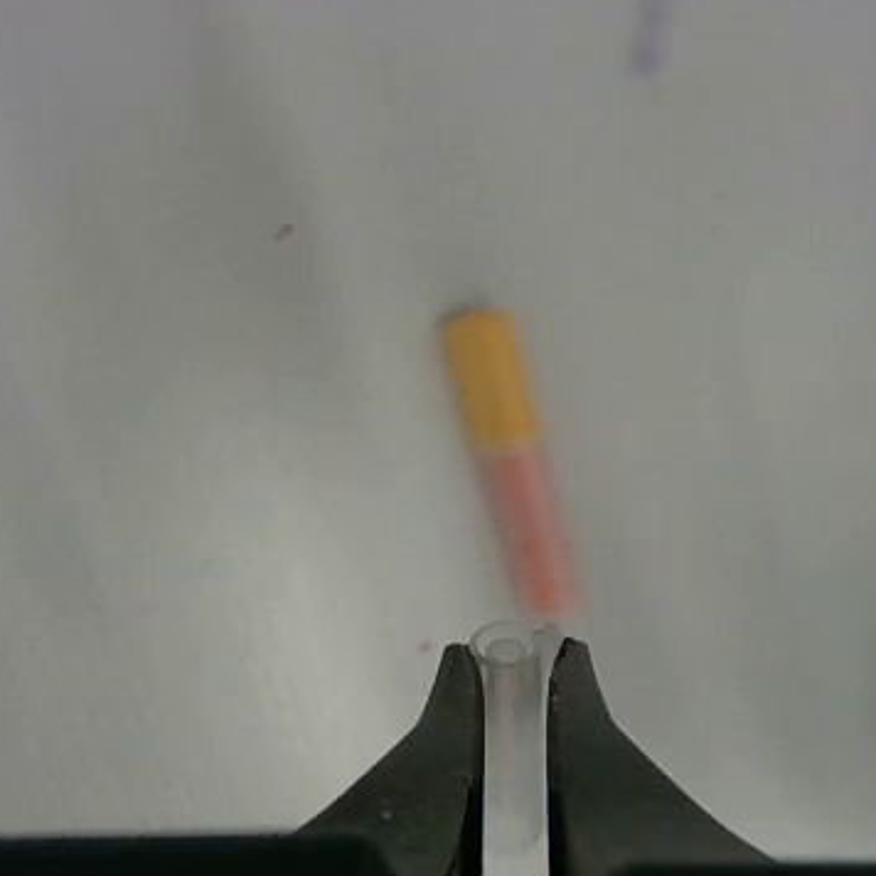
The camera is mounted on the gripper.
What distance separates the orange-pink pen from the camera?
Answer:
30.8cm
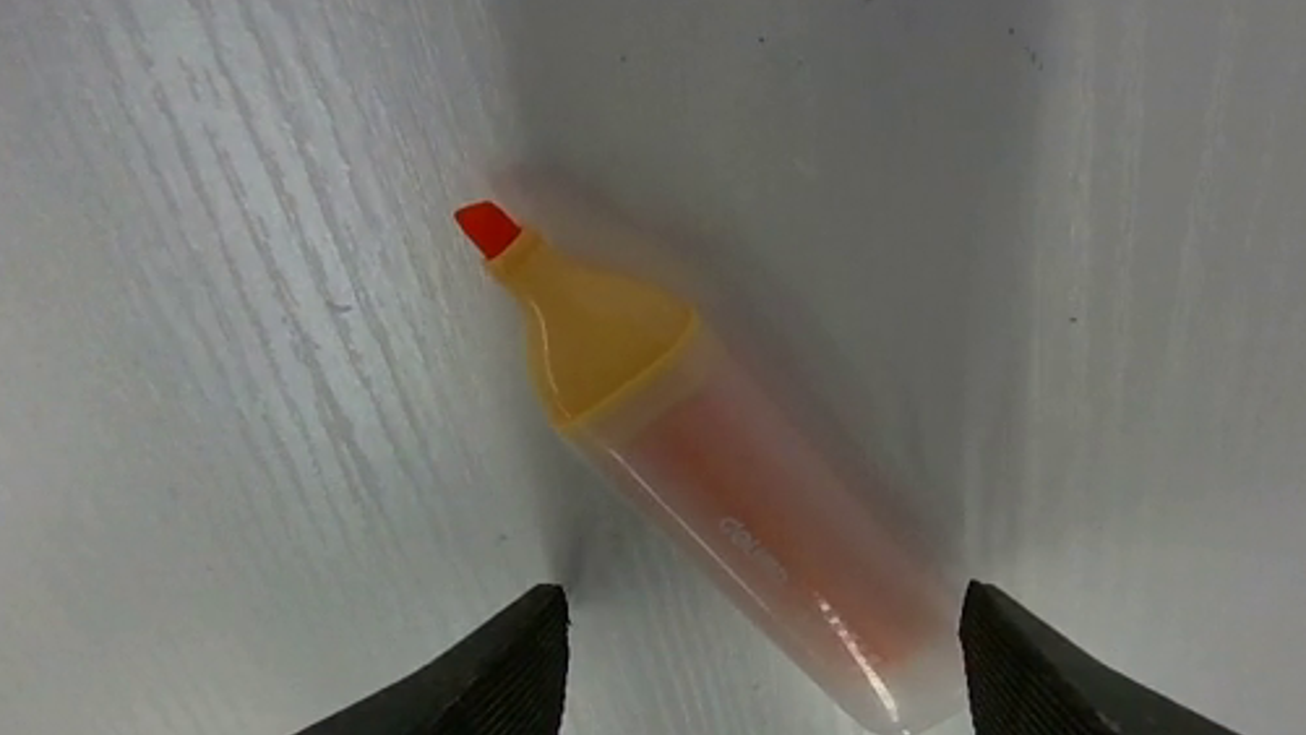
What distance separates the orange pen from the camera?
Answer:
12.4cm
